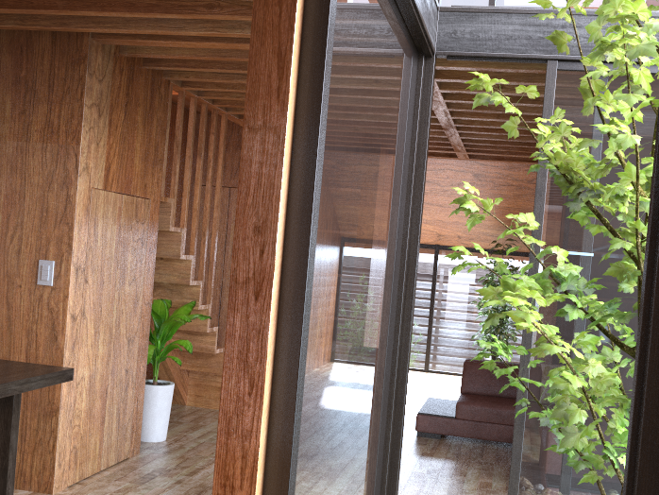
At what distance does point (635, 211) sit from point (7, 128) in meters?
3.16

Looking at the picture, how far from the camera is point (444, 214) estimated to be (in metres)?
9.58

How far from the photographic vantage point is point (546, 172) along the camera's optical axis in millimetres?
3735

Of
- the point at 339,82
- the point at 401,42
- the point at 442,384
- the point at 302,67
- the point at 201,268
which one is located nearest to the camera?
the point at 302,67

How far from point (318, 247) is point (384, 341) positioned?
54.8 inches

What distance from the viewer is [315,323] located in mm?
2291

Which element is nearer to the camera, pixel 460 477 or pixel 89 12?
pixel 89 12

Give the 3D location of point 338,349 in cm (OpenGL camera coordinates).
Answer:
(3, -32, -262)

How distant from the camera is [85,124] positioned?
4.24 metres

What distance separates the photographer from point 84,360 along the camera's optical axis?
174 inches

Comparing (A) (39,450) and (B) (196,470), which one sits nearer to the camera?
(A) (39,450)

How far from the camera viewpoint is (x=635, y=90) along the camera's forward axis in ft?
9.08

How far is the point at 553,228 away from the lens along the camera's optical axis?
12.3ft

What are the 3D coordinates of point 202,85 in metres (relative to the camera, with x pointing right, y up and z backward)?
(-0.80, 1.02, -5.32)

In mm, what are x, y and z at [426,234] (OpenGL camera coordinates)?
(1158, 151, -10002)

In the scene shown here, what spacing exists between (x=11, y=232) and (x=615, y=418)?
3.10 m

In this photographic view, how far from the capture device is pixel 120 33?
13.8 feet

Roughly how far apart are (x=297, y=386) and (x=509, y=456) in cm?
441

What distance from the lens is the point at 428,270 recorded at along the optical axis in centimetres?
1018

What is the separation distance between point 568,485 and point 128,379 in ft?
8.49

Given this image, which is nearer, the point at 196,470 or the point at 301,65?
the point at 301,65

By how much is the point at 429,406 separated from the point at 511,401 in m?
0.66

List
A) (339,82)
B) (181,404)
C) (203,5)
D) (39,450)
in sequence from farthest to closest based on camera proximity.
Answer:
1. (181,404)
2. (39,450)
3. (203,5)
4. (339,82)
